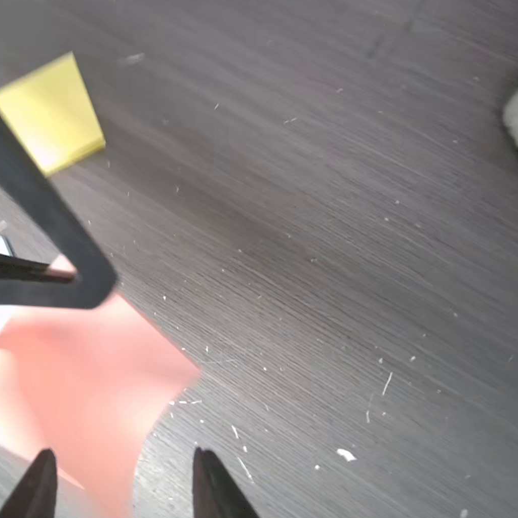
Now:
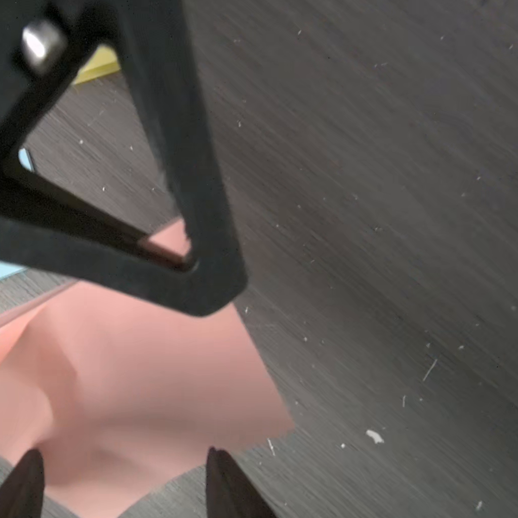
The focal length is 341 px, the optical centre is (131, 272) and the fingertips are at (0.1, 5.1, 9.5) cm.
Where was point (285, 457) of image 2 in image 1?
[264, 485]
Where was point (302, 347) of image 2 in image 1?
[262, 376]
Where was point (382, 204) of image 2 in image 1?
[313, 238]
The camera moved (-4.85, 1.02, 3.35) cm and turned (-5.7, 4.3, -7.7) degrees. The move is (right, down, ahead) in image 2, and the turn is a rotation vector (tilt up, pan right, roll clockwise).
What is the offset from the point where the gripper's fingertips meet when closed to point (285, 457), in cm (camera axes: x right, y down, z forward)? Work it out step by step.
Same point in image 1: (264, 485)
Lens distortion: small
Without the rotation = (264, 485) rotated by (5.7, -4.3, 7.7) degrees = (204, 449)
Parallax in x = 204 − 285 = -81 px
Pixels from centre = 204 − 131 = 73 px
Depth = (focal length × move right − pixels from centre × move ahead) / parallax = (341 × (-4.85) − 73 × 3.35) / (-81) = (-1653.85 − 244.55) / (-81) = -1898.4 / (-81) = 23.4 cm
Right of the camera ≈ 10.7 cm
Down from the camera ≈ 11.9 cm
Offset = (right, down, depth) − fingertips = (10.7, 11.9, 23.4) − (0.1, 5.1, 9.5) = (10.6, 6.8, 13.9) cm
Would closing now pinch that exact spot? no
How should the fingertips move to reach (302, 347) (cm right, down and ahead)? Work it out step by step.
Same point in image 1: (262, 376)
Lens distortion: small
Without the rotation = (262, 376) rotated by (5.7, -4.3, 7.7) degrees = (218, 352)
Parallax in x = 218 − 302 = -84 px
Pixels from centre = 218 − 131 = 87 px
Depth = (focal length × move right − pixels from centre × move ahead) / parallax = (341 × (-4.85) − 87 × 3.35) / (-84) = (-1653.85 − 291.45) / (-84) = -1945.3 / (-84) = 23.2 cm
Right of the camera ≈ 11.7 cm
Down from the camera ≈ 4.8 cm
Offset = (right, down, depth) − fingertips = (11.7, 4.8, 23.2) − (0.1, 5.1, 9.5) = (11.6, -0.3, 13.7) cm
Would closing now pinch that exact spot? no
